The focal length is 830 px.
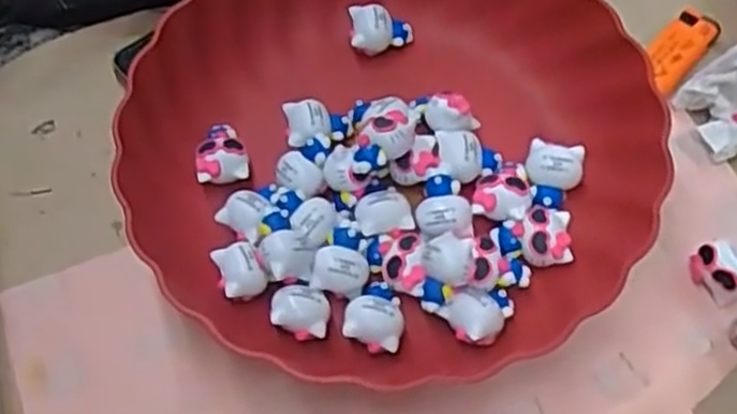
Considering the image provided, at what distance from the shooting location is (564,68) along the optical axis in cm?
43.9

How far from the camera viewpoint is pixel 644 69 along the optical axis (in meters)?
0.401

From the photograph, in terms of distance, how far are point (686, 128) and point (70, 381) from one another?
32.7 centimetres

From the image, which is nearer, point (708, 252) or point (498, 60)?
point (708, 252)

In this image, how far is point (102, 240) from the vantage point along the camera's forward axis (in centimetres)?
41.2

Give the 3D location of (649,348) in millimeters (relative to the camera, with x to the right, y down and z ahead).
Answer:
(123, 62, 373)

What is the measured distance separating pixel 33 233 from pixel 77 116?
74mm

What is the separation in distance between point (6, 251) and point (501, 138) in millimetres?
268

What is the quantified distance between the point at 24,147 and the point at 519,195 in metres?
0.267

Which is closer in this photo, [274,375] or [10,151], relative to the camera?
[274,375]

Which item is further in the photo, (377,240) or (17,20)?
(17,20)

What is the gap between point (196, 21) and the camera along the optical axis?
1.381 ft

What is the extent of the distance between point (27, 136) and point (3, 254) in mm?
76

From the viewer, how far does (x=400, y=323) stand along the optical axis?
0.359 m

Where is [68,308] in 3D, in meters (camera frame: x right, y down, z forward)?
(-0.147, 0.049, 0.395)

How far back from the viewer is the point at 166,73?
413 millimetres

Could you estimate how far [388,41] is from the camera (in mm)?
450

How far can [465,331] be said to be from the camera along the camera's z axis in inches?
14.02

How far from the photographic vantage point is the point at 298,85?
1.469 ft

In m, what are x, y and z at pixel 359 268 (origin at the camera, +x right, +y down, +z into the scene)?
(-0.004, 0.028, 0.375)

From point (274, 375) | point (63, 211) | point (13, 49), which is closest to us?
point (274, 375)

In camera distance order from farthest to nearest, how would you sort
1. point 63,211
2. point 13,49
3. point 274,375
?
point 13,49
point 63,211
point 274,375

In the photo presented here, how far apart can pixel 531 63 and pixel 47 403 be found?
0.295 meters
